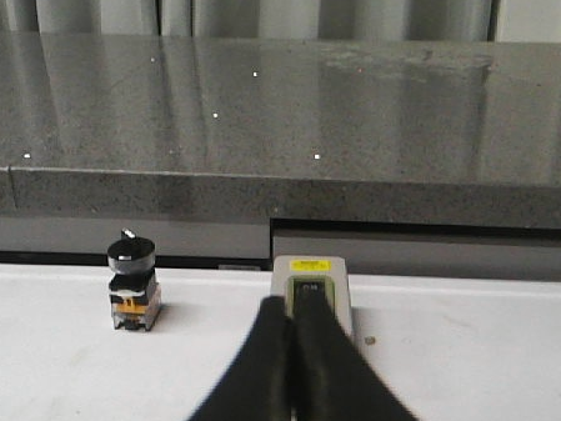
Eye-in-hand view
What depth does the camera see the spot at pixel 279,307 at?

4.2 inches

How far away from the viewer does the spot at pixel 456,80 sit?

32.5 inches

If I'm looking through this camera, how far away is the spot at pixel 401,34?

43.8 inches

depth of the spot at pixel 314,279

18.0 inches

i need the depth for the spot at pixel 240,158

22.1 inches

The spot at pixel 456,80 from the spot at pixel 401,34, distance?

12.6 inches

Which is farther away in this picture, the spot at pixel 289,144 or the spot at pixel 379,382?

the spot at pixel 289,144

